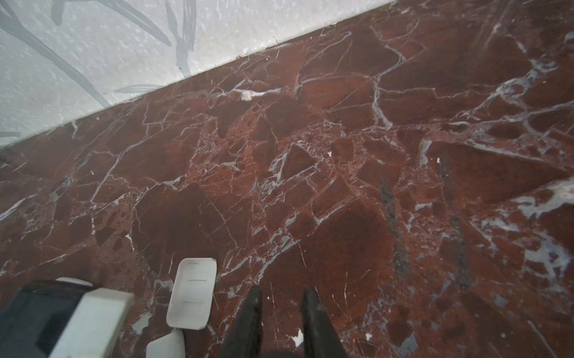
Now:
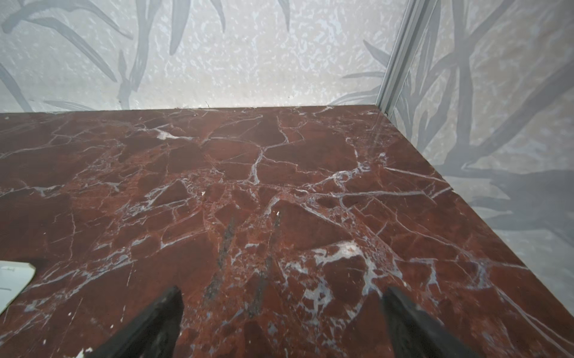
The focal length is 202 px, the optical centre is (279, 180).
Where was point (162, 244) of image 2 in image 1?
[317, 220]
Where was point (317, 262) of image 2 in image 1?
[527, 215]
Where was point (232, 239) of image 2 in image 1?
[394, 202]
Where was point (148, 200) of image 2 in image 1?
[275, 174]
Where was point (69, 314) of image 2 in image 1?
[268, 298]
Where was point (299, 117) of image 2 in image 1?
[404, 17]
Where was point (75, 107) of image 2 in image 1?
[142, 88]
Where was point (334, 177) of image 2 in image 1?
[501, 93]
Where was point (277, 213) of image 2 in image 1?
[437, 160]
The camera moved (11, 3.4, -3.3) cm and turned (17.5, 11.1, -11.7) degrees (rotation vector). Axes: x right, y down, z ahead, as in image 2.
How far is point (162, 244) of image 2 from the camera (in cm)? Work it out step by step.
In image 1: (317, 220)
Lens distortion: small
Without the rotation = (317, 220) rotated by (-17.5, -11.1, 11.7) degrees = (263, 293)
Parallax in x = 263 - 162 = 101 px
Pixels from centre = 263 - 279 = -16 px
Depth = (focal length · move right - pixels from centre · move ahead) / parallax = (202 · 11 - (-16) · (-3.3)) / 101 = (2222 - 52.8) / 101 = 2169.2 / 101 = 21.5 cm
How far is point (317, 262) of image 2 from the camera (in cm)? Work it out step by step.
In image 1: (527, 215)
Lens distortion: small
Without the rotation = (527, 215) rotated by (-17.5, -11.1, 11.7) degrees = (454, 315)
Parallax in x = 454 - 317 = 137 px
Pixels from centre = 454 - 279 = 175 px
Depth = (focal length · move right - pixels from centre · move ahead) / parallax = (202 · 11 - 175 · (-3.3)) / 137 = (2222 - (-577.5)) / 137 = 2799.5 / 137 = 20.4 cm
